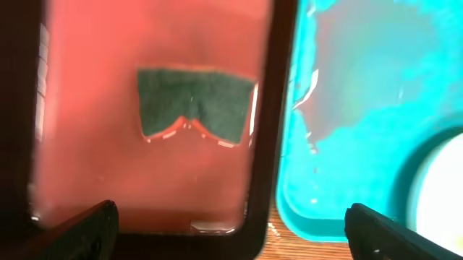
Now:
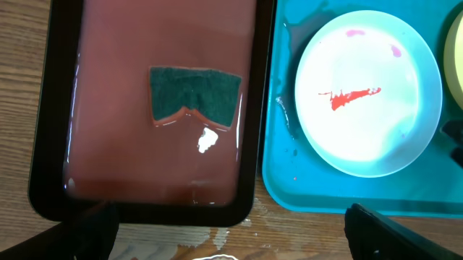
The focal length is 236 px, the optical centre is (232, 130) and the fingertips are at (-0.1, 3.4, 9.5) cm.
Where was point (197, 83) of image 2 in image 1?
[198, 90]
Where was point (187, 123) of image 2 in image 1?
[186, 137]
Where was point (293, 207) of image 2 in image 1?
[311, 237]
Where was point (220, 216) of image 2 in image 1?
[224, 249]
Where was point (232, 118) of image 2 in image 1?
[242, 132]
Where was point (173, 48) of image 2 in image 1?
[167, 40]
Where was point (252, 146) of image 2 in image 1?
[267, 164]
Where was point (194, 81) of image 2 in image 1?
[194, 88]
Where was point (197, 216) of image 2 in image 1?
[195, 250]
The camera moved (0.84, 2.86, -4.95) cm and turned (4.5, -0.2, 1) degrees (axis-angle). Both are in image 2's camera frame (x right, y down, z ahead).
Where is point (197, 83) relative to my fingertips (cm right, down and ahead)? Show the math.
Match in image 1: (198, 90)
Lens distortion: small
Without the rotation = (198, 90) rotated by (-4.5, 0.2, -1) degrees = (199, 109)
Parallax in y = 109 − 83 = 26 px
Pixels from centre = 109 − 130 = -21 px
Depth = (focal length × move down − pixels from centre × move ahead) ÷ parallax = (236 × 2.86 − (-21) × (-4.95)) ÷ 26 = (674.96 − 103.95) ÷ 26 = 571.01 ÷ 26 = 22.0 cm
Right of the camera = (x − centre x) × depth ÷ focal length = (197 − 232) × 22.0 ÷ 236 = -3.3 cm
Down from the camera = (y − centre y) × depth ÷ focal length = (83 − 130) × 22.0 ÷ 236 = -4.4 cm
Offset = (right, down, depth) − fingertips = (-3.3, -4.4, 22.0) − (-0.1, 3.4, 9.5) = (-3.2, -7.8, 12.5) cm
Is that point where the fingertips would close? no
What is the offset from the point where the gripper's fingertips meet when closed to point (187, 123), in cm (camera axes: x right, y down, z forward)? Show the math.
Match in image 1: (186, 137)
Lens distortion: small
Without the rotation = (186, 137) rotated by (-4.5, 0.2, -1) degrees = (187, 156)
Parallax in y = 156 − 123 = 33 px
Pixels from centre = 156 − 130 = 26 px
Depth = (focal length × move down − pixels from centre × move ahead) ÷ parallax = (236 × 2.86 − 26 × (-4.95)) ÷ 33 = (674.96 − (-128.7)) ÷ 33 = 803.66 ÷ 33 = 24.4 cm
Right of the camera = (x − centre x) × depth ÷ focal length = (187 − 232) × 24.4 ÷ 236 = -4.7 cm
Down from the camera = (y − centre y) × depth ÷ focal length = (123 − 130) × 24.4 ÷ 236 = -0.7 cm
Offset = (right, down, depth) − fingertips = (-4.7, -0.7, 24.4) − (-0.1, 3.4, 9.5) = (-4.6, -4.1, 14.9) cm
Is that point where the fingertips would close? no
